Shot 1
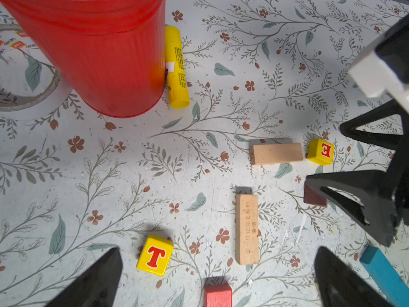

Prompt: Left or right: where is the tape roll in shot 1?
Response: left

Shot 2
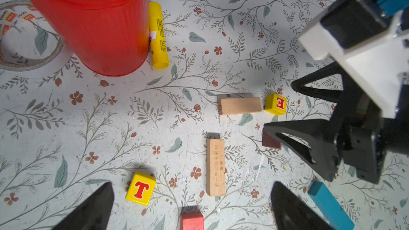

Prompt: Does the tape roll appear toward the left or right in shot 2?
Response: left

